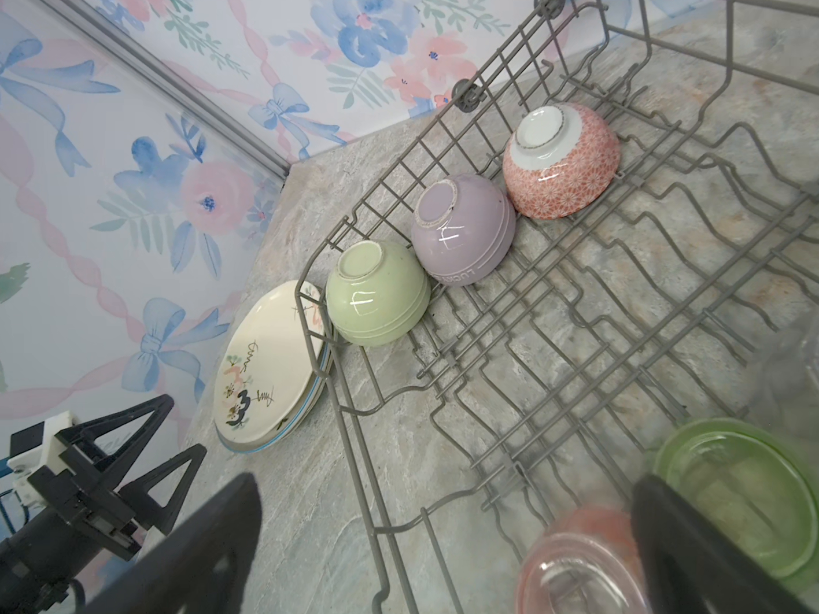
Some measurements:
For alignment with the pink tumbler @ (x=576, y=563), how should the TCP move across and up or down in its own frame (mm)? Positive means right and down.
66, 117

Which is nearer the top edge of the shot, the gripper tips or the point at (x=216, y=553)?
the gripper tips

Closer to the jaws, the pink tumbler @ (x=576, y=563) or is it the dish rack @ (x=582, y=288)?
pink tumbler

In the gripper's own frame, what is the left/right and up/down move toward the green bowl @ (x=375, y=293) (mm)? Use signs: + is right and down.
-64, 98

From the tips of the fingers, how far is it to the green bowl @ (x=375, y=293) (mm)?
293

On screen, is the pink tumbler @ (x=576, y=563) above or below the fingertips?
below

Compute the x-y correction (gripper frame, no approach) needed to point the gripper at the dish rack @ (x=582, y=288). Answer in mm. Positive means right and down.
124, 78

